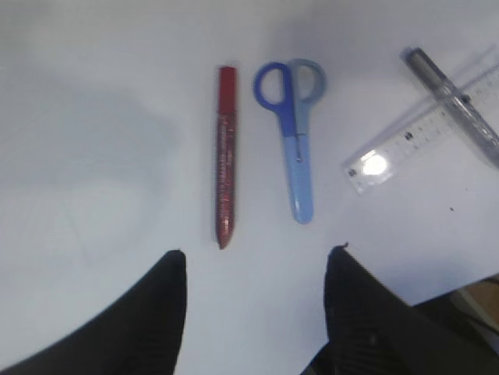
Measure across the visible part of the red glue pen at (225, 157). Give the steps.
Physical span: about 12.9 cm
Edges: (224, 248), (228, 66)
Span in pixels = sqrt((228 - 224)^2 + (248 - 66)^2) = 182 px
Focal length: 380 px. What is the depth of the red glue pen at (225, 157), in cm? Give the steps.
Distance = focal length * physical span / span in pixels = 380 * 12.9 / 182 = 26.9 cm
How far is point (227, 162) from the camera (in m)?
0.273
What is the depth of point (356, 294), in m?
0.090
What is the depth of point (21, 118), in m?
0.263
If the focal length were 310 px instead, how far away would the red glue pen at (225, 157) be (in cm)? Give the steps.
Distance = focal length * physical span / span in pixels = 310 * 12.9 / 182 = 22.0 cm
